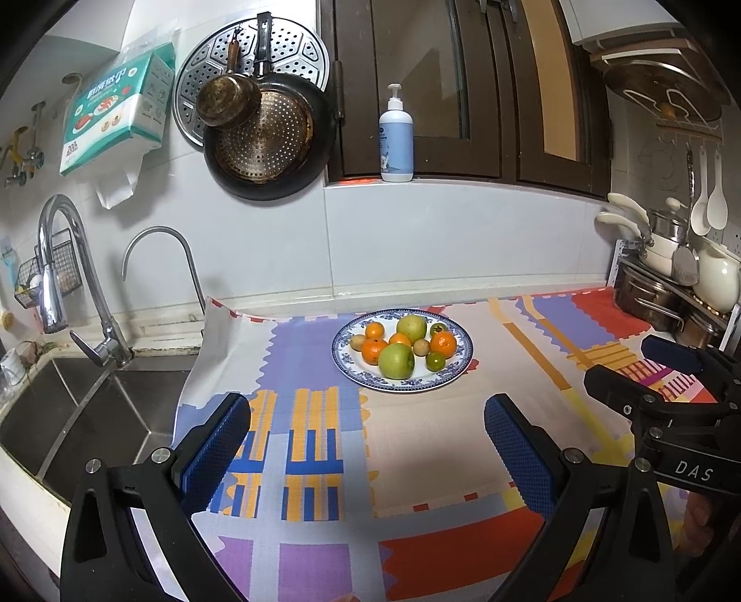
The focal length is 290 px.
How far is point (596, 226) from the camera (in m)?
0.506
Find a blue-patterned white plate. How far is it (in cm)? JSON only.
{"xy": [348, 360], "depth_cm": 41.4}
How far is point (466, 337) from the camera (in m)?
0.442
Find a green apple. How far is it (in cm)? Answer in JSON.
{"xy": [397, 358], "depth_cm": 36.3}
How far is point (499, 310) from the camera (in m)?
0.533
